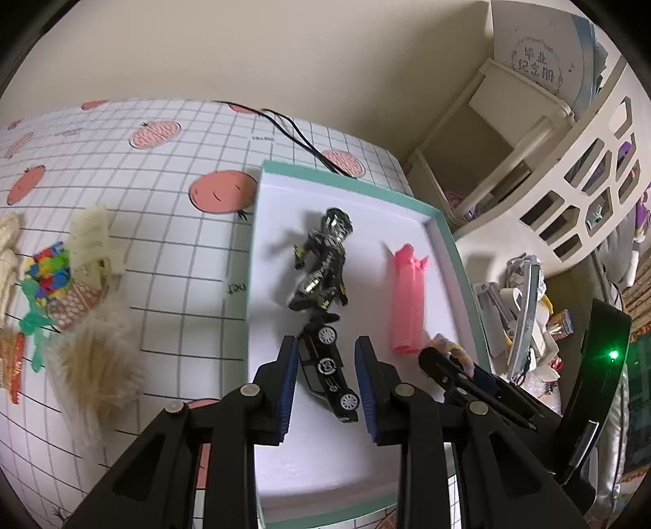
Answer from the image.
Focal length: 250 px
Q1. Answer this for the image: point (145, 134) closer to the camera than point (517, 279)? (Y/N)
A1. Y

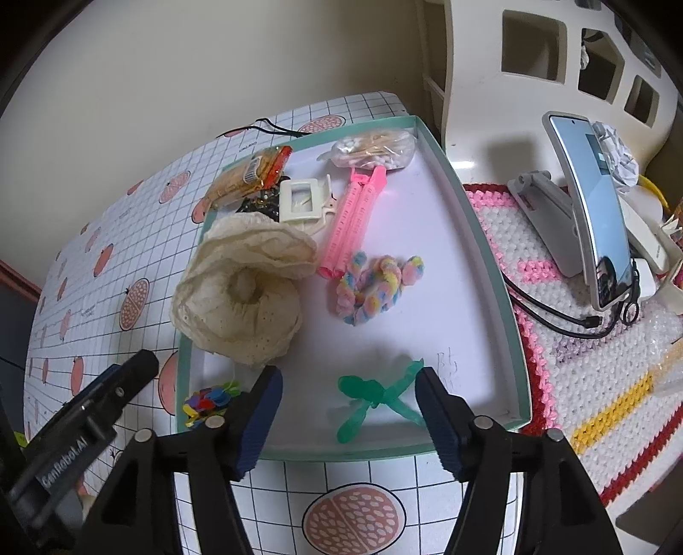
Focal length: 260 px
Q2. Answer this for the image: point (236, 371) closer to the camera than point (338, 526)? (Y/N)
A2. N

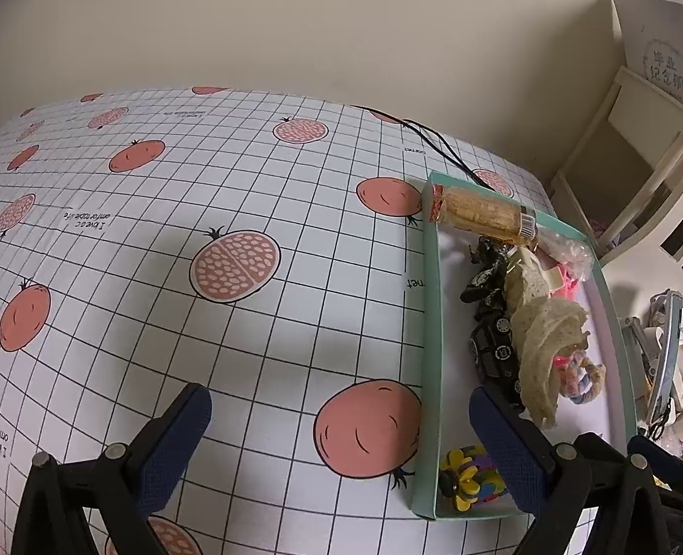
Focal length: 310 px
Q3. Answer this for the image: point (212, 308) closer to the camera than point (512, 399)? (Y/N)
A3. N

